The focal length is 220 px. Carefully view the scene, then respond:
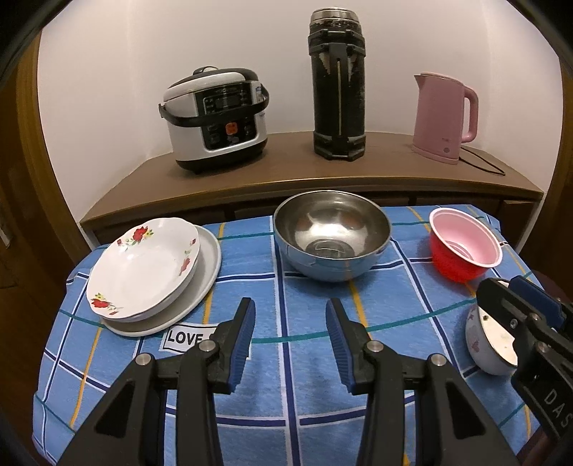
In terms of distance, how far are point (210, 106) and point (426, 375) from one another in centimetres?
41.7

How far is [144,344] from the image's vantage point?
7.06 inches

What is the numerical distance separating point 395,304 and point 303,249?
4.69 inches

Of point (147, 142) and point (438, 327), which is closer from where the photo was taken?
point (438, 327)

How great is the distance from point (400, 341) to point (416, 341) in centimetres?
1.8

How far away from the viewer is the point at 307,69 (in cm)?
50.4

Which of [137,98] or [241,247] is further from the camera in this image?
[137,98]

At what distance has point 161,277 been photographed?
24.8cm

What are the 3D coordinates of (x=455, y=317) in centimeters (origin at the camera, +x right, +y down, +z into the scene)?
(18.1, 7.7, 17.9)

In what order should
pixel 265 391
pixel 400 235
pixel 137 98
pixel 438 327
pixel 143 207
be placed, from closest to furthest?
1. pixel 265 391
2. pixel 438 327
3. pixel 400 235
4. pixel 143 207
5. pixel 137 98

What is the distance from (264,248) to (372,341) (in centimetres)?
21.8

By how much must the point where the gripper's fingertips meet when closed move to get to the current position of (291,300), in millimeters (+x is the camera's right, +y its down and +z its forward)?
(3, 20, 87)

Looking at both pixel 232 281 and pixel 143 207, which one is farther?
pixel 143 207

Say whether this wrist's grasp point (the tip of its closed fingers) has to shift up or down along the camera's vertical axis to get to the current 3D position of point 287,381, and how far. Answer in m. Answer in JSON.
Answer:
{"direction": "down", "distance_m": 0.077}

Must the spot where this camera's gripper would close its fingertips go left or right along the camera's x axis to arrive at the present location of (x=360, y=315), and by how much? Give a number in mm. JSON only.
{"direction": "right", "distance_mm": 71}

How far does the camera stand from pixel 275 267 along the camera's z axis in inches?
10.04

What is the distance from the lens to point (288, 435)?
0.121 meters

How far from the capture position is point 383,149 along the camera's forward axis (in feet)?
1.535

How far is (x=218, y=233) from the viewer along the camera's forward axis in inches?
12.37

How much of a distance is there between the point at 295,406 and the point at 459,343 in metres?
0.171

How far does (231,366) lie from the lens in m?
0.071

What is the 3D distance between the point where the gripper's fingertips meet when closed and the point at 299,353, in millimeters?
75

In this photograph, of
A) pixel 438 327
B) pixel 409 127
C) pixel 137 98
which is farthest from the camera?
pixel 409 127

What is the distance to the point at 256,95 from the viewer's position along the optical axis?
0.346m

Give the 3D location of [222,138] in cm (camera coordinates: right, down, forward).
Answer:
(-11.7, -19.2, 34.7)

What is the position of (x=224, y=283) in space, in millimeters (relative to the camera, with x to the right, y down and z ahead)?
(-72, 41, 240)

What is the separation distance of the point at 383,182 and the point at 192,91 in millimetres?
363
